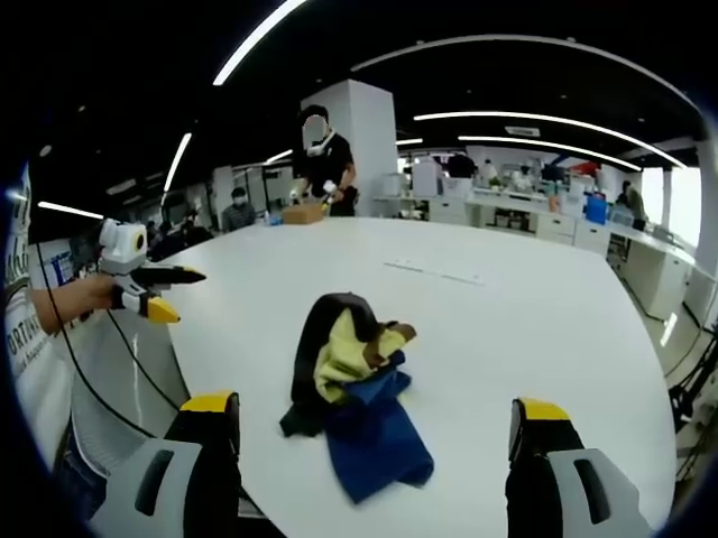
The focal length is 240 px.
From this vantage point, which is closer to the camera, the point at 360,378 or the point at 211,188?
the point at 360,378

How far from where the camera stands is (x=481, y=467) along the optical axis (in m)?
0.165

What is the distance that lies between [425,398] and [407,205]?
3177mm

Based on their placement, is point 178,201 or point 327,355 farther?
point 178,201

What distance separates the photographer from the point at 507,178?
457.1 centimetres

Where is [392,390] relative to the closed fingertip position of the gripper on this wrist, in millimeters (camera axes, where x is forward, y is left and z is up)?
(120, -13, -59)

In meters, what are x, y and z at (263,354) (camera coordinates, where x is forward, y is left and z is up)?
(0.351, 0.176, -0.109)

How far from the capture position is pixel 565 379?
0.769ft

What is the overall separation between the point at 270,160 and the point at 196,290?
5632mm

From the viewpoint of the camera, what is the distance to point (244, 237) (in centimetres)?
136.2

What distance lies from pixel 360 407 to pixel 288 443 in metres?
0.095

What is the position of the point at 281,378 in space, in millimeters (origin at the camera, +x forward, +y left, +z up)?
(306, 127, -129)

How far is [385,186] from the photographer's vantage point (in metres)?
2.738

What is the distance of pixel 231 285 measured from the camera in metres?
0.636

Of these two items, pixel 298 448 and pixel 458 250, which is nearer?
pixel 298 448

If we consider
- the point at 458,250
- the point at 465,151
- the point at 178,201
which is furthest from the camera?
the point at 465,151

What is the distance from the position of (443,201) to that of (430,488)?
2.523 metres

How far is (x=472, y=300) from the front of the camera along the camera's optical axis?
458 mm

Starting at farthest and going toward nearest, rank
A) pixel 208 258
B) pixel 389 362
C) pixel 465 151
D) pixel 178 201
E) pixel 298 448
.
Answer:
pixel 465 151
pixel 178 201
pixel 208 258
pixel 389 362
pixel 298 448

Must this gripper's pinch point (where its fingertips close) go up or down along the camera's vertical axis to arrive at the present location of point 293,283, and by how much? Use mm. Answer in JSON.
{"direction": "up", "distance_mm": 69}

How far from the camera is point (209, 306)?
1.704ft

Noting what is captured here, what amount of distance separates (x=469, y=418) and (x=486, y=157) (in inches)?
275.70

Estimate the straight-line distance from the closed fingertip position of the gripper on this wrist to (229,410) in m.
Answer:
0.087

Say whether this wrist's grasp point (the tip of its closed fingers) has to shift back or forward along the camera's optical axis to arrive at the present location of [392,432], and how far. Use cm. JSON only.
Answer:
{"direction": "forward", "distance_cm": 8.0}

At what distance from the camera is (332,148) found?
152.8cm

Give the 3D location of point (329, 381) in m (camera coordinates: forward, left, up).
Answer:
(0.240, 0.044, -0.101)

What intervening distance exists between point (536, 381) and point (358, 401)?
0.792 ft
